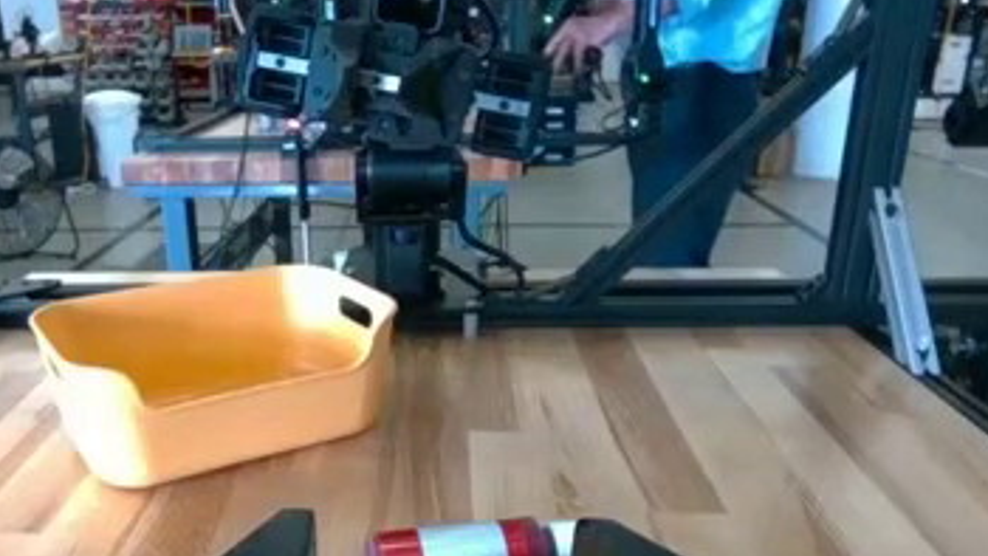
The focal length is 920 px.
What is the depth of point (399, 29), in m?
0.565
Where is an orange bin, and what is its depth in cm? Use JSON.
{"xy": [218, 368], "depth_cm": 64.1}
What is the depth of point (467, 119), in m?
0.574
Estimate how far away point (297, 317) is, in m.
0.646
